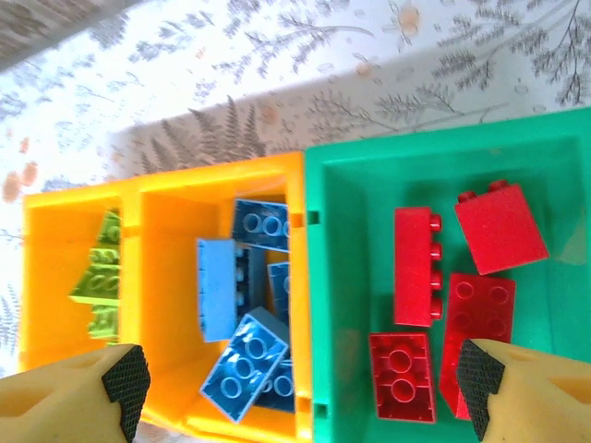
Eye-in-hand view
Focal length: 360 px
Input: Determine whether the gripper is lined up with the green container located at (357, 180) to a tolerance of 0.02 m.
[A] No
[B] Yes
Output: [A]
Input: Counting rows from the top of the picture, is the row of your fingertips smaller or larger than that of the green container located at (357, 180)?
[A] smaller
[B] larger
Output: [B]
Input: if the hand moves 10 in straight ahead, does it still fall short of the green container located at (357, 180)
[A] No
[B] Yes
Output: [A]
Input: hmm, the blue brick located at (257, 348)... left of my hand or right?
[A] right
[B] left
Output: [B]
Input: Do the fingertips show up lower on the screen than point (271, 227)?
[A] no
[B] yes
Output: [B]
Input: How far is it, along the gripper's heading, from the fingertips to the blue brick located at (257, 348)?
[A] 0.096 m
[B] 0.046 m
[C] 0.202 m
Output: [A]
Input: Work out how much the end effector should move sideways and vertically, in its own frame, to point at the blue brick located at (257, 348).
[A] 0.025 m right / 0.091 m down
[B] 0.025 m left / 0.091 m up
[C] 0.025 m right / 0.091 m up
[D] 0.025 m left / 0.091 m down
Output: [D]
